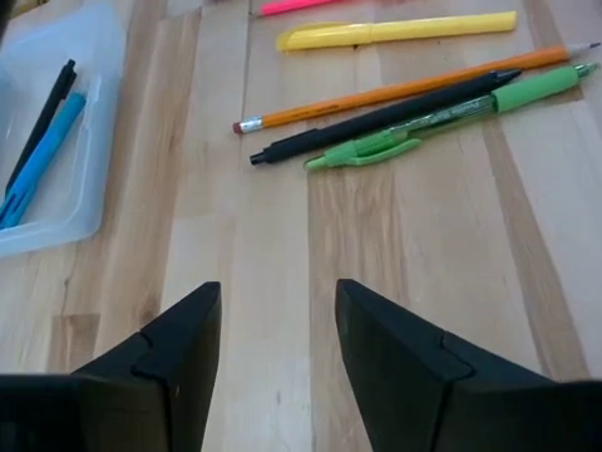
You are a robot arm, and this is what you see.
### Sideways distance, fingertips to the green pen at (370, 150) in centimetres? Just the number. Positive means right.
+5.7

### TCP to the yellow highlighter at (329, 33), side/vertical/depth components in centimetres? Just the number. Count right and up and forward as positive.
+4.4, +8.6, +18.9

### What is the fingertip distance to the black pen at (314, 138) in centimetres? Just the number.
14.6

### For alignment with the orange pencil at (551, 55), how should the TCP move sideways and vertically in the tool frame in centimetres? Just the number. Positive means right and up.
+14.3, +6.9

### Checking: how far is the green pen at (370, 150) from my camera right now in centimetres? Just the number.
21.7

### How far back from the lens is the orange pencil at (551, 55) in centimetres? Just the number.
20.0

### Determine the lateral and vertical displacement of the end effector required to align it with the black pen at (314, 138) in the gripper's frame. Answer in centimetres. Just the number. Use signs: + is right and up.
+3.0, +2.5

